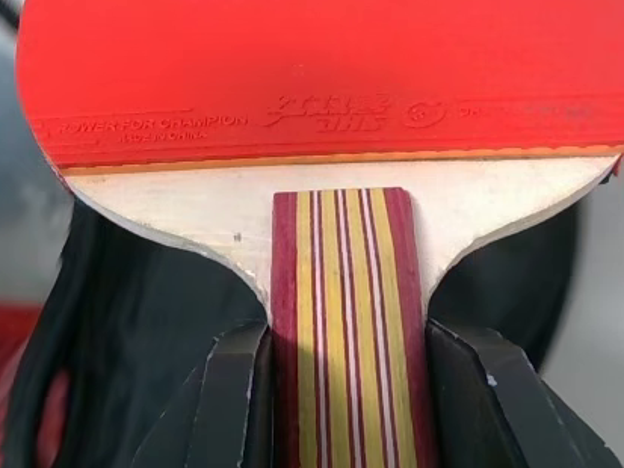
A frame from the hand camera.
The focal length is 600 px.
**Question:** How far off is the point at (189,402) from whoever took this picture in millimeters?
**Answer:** 68

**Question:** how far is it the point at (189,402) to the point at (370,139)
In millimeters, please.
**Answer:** 67

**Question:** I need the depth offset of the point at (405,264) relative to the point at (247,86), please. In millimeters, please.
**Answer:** -24

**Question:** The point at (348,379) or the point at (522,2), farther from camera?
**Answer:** point at (522,2)

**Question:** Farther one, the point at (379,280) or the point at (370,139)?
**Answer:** point at (370,139)

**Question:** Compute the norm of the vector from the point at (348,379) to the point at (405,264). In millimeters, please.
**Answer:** 23

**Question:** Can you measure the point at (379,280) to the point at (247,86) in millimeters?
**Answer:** 52

